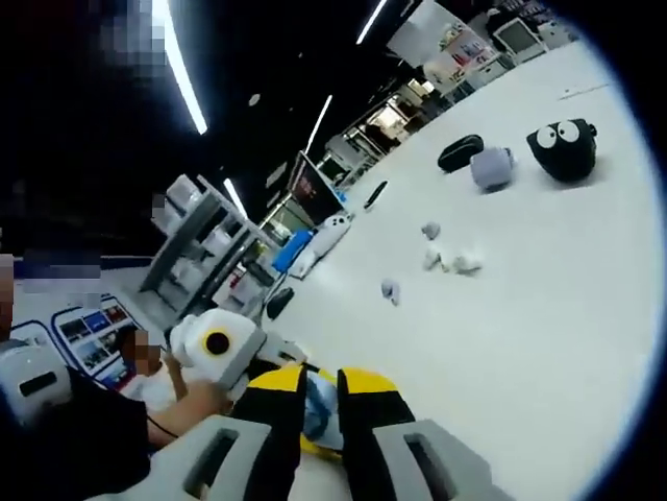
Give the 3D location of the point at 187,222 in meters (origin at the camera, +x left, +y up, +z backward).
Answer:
(1.430, 0.421, -1.921)

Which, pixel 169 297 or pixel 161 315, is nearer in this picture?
pixel 161 315

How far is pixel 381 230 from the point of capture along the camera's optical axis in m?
0.369

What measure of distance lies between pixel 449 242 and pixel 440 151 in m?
0.333

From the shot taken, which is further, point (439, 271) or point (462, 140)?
point (462, 140)

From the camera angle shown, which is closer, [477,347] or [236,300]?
[477,347]

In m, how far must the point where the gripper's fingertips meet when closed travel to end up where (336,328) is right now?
0.132

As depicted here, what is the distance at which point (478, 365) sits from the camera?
0.291 feet

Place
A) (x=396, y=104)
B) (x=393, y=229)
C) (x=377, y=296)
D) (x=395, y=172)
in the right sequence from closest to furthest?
1. (x=377, y=296)
2. (x=393, y=229)
3. (x=395, y=172)
4. (x=396, y=104)

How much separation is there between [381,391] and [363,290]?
19.5 centimetres

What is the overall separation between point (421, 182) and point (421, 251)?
8.51 inches

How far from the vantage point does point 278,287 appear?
89.1 cm

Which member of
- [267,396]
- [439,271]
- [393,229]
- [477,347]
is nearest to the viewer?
[267,396]

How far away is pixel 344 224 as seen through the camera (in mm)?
579

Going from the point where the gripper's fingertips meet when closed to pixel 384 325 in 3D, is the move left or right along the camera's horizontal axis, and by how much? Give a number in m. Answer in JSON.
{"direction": "right", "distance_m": 0.042}

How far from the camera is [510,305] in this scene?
3.70 inches

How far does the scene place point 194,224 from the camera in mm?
2123

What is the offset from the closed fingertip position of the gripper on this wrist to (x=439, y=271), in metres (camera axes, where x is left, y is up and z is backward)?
(-0.088, 0.048, -0.046)

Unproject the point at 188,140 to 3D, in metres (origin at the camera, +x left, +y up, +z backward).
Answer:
(1.728, 1.549, -2.044)

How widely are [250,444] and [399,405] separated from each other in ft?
0.183

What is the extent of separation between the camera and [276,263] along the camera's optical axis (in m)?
1.166

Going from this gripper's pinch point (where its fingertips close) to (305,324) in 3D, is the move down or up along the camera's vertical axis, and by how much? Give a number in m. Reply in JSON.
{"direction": "down", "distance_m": 0.043}

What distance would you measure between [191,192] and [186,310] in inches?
50.14

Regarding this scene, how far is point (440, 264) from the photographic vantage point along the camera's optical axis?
179 millimetres

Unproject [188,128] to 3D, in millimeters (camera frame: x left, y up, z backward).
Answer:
(1647, 1614, -1883)

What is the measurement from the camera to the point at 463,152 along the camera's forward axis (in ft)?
0.804

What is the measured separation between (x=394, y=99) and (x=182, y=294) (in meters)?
6.111
